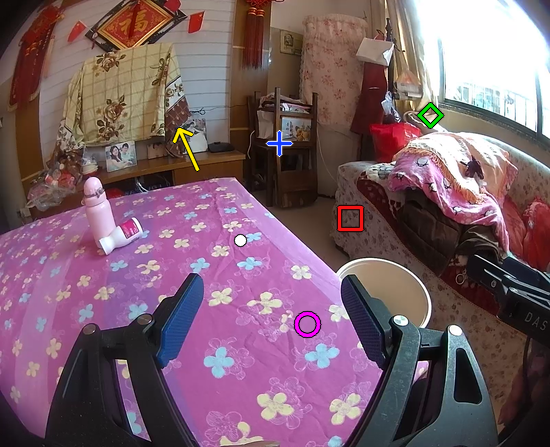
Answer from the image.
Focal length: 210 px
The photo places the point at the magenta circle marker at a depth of 27 centimeters.
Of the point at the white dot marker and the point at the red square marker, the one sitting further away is the point at the red square marker.
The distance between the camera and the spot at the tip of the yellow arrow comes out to 137 centimeters.
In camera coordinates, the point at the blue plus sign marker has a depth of 145 centimeters.
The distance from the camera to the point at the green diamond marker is 110 centimeters.
